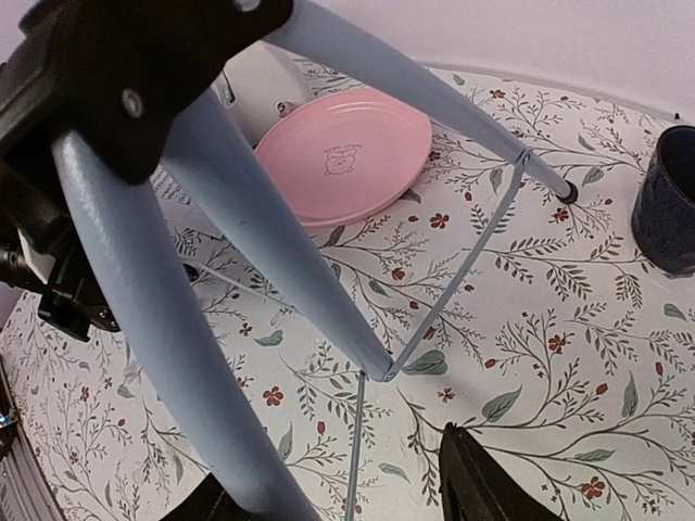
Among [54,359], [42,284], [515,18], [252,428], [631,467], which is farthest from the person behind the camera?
[54,359]

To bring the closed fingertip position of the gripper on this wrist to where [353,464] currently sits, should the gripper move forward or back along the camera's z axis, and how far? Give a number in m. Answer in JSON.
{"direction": "forward", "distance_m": 0.130}

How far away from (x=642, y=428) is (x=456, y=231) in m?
0.214

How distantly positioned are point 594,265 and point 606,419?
0.390 ft

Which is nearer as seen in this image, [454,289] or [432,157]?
[454,289]

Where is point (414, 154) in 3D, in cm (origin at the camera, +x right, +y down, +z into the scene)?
(6.4, -10.1, 34.7)

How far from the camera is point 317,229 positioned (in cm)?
34.8

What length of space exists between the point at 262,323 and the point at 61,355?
1.051 feet

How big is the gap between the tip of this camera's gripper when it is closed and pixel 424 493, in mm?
160

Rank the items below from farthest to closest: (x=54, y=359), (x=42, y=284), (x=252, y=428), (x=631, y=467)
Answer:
(x=54, y=359)
(x=42, y=284)
(x=631, y=467)
(x=252, y=428)

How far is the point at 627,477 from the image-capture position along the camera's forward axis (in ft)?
0.542

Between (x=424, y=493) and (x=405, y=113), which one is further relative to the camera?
(x=405, y=113)

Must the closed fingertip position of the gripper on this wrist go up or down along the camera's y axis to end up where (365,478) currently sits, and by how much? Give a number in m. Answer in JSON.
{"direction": "down", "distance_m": 0.098}

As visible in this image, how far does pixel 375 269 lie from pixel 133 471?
0.298 m

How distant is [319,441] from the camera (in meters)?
0.246

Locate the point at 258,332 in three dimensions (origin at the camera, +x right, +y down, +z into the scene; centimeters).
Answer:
(-7.7, 6.4, 30.8)

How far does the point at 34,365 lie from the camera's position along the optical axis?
0.387 m

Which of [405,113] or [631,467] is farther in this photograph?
[405,113]

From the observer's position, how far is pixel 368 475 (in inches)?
8.78

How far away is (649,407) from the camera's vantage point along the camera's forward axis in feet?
0.596

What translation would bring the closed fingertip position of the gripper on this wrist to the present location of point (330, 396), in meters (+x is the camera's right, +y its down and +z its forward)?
(-0.015, 0.050, 0.169)

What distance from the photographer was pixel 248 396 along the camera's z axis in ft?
0.919

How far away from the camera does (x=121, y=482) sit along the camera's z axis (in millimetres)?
264

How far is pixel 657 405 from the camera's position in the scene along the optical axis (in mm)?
180

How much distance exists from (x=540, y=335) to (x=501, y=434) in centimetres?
7.5

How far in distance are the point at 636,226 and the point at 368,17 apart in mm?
437

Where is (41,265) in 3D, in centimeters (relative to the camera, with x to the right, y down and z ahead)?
(-22.0, 0.5, 20.2)
